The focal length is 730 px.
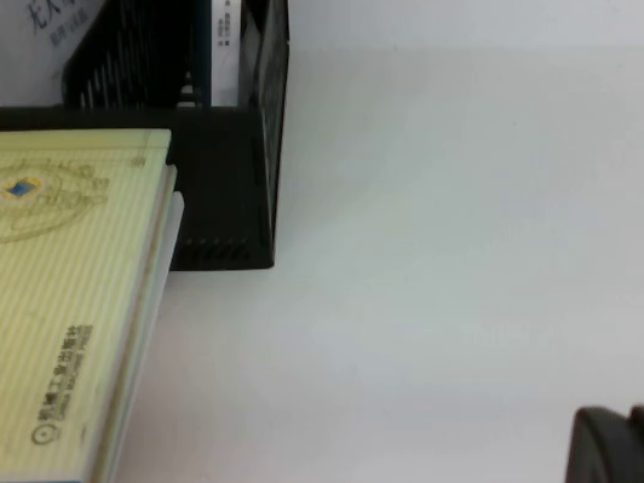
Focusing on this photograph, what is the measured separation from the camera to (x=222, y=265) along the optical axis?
14.84 inches

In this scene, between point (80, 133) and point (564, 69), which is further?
point (564, 69)

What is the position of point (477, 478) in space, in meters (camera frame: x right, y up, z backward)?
(0.060, -0.092, -0.283)

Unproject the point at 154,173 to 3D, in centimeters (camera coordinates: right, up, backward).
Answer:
(-6.8, 2.8, -30.2)

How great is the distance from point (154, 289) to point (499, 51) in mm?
392

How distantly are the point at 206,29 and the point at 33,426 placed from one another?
0.218 meters

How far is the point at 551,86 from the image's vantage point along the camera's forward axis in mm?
533

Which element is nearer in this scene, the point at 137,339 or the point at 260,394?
the point at 137,339

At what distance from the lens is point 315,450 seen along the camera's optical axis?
29.4 cm

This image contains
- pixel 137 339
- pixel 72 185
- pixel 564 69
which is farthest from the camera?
pixel 564 69

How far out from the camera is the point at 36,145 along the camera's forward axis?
0.316 m

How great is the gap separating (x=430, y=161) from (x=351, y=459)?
0.731ft

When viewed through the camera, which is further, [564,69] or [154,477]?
[564,69]

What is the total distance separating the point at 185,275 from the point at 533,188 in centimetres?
20.8

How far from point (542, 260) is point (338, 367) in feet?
0.427

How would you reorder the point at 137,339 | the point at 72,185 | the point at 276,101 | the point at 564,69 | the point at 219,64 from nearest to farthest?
the point at 137,339 < the point at 72,185 < the point at 219,64 < the point at 276,101 < the point at 564,69

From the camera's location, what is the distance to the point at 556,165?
17.82 inches

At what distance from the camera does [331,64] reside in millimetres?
563

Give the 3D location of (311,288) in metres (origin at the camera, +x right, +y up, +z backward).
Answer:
(-0.005, -0.024, -0.367)

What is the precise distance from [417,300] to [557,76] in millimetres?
269

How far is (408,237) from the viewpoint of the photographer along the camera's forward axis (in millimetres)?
399

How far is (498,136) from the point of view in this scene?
480 millimetres

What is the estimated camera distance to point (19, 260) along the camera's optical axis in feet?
0.846
